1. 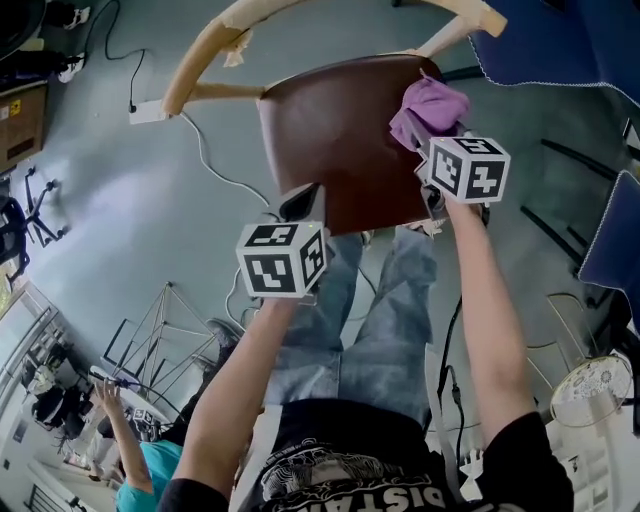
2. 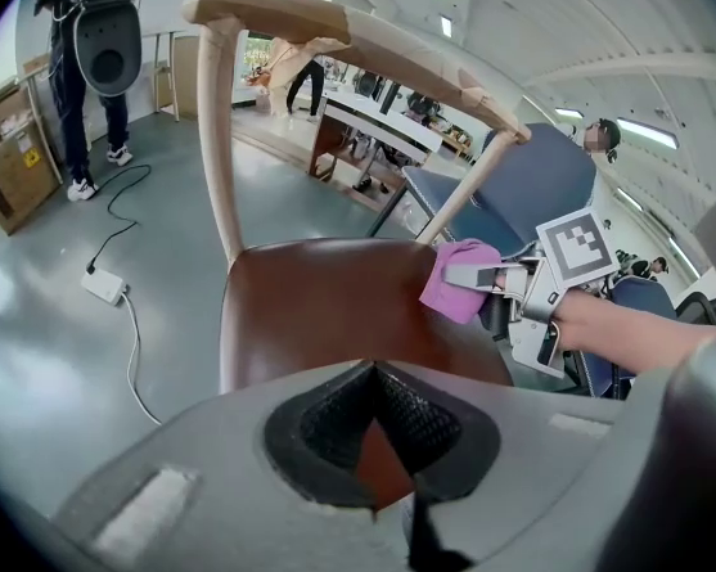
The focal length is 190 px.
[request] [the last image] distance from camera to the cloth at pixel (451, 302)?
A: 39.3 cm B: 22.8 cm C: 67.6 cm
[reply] B: 22.8 cm
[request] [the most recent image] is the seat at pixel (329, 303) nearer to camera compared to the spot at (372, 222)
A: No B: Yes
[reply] B: Yes
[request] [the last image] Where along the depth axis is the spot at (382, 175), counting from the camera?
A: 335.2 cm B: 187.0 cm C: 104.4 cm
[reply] C: 104.4 cm
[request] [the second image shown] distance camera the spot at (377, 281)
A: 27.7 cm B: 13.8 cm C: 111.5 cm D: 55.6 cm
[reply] A: 27.7 cm
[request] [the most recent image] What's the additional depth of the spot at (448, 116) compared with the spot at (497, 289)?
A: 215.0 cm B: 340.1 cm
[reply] B: 340.1 cm
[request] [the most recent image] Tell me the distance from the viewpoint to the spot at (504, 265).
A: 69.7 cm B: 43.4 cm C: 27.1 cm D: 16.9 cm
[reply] D: 16.9 cm
